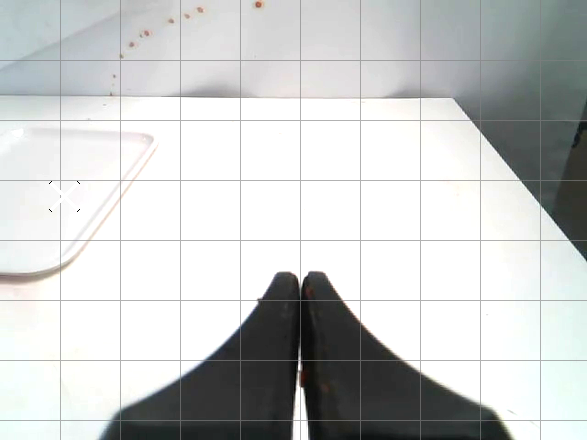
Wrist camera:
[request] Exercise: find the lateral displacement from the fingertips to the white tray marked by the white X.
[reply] 23.5cm to the left.
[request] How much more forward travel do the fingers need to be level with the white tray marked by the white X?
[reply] Roughly 34.7cm.
